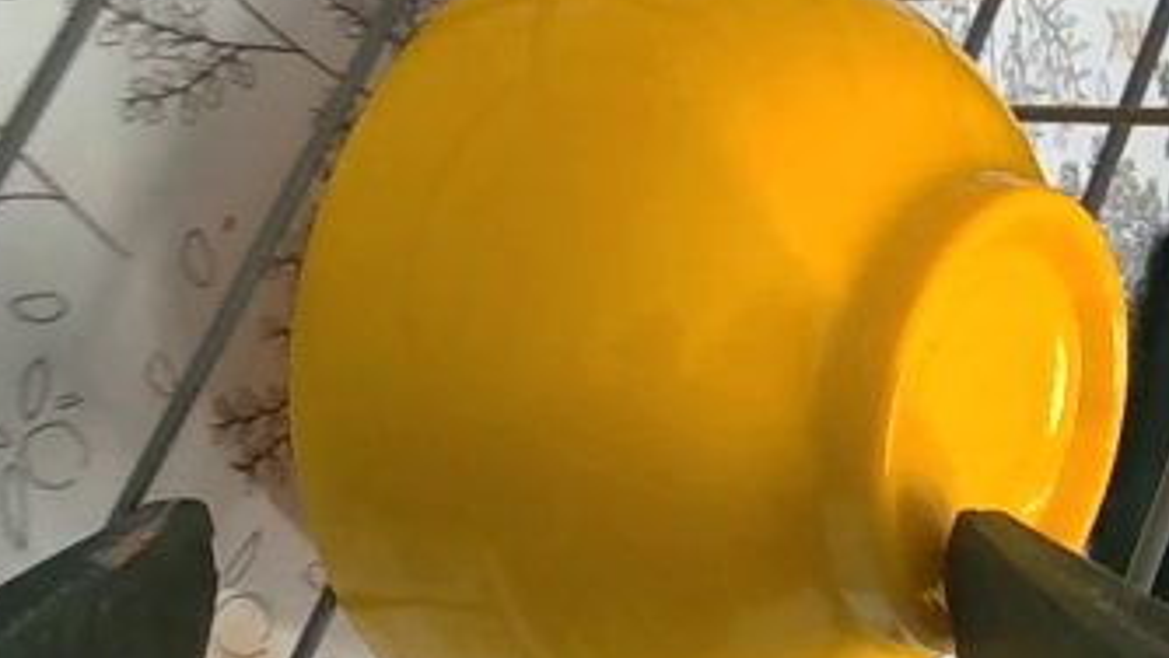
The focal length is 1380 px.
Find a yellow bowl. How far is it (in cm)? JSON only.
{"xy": [698, 292], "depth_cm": 12.5}
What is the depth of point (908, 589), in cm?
13.4
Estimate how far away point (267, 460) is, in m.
0.182
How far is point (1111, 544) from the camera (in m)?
0.358
